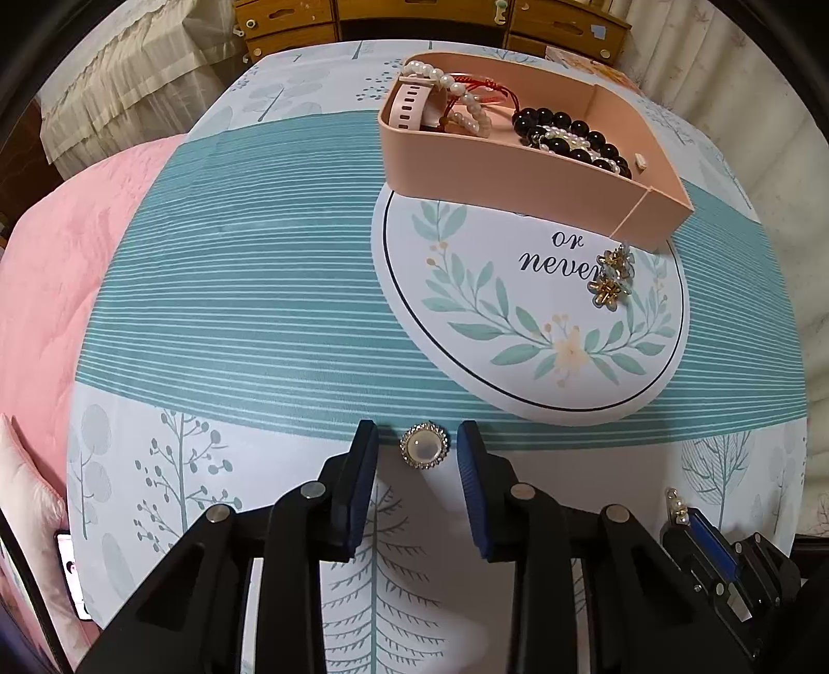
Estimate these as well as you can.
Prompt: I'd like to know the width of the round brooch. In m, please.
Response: 0.020

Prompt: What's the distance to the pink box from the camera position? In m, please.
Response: 0.137

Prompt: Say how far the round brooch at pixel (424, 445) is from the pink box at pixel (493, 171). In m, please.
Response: 0.133

